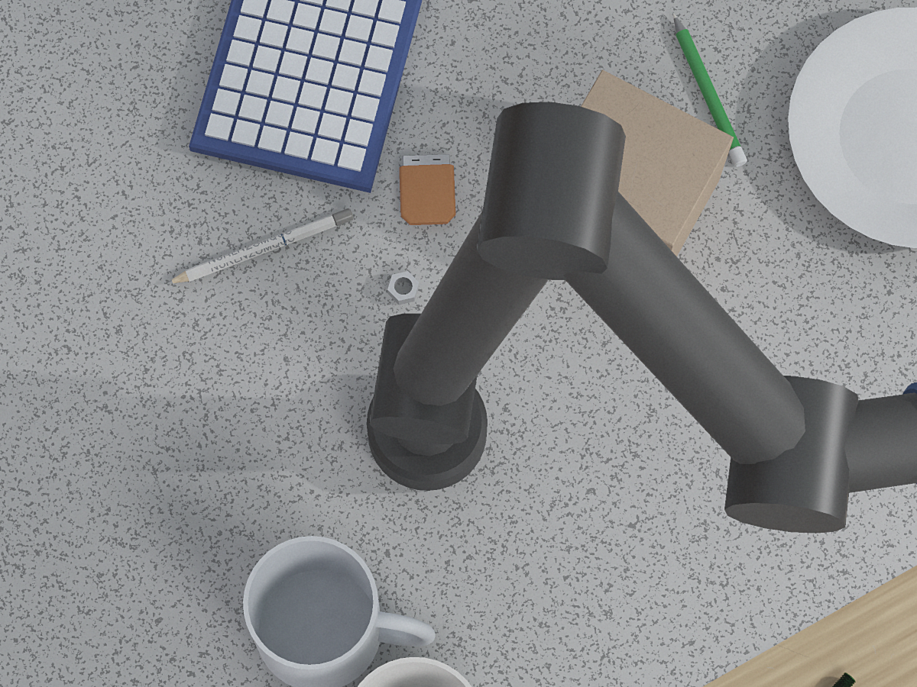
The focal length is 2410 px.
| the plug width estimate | 0.04 meters |
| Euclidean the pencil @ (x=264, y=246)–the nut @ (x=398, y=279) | 0.09 meters |
